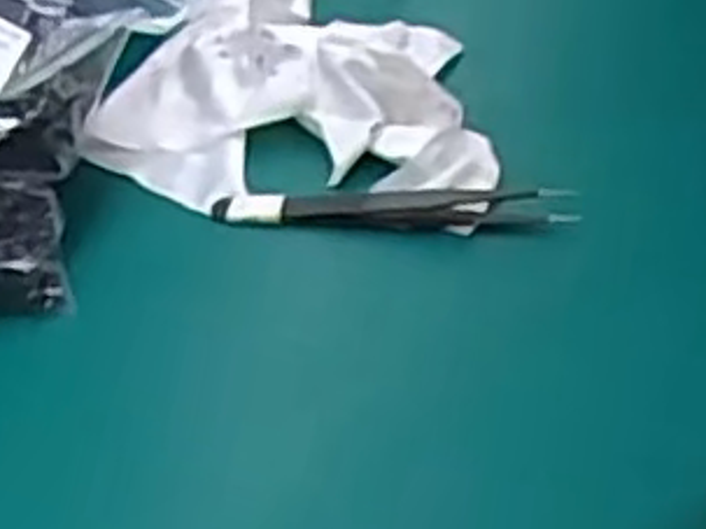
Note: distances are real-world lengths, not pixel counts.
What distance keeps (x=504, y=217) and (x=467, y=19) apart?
0.196 m

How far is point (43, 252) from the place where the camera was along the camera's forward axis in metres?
0.447

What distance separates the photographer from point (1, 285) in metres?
0.439

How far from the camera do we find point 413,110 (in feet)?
1.607

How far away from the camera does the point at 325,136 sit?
501 mm

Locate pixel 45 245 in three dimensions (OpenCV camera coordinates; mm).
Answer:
(-105, -6, 451)

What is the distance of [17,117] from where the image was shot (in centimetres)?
44.8

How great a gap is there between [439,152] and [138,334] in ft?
0.406

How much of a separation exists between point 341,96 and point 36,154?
0.374ft

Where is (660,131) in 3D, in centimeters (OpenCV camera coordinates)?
(14.7, -6.2, 63.4)

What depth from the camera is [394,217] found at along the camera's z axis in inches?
18.06

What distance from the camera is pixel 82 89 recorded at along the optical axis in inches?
18.23

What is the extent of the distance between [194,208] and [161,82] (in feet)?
0.259

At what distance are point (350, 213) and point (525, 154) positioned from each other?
0.691ft

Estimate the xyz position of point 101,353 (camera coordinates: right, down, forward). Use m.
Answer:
(-0.089, 0.032, 0.465)

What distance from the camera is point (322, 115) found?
50.0 centimetres

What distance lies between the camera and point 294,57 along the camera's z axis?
0.509m
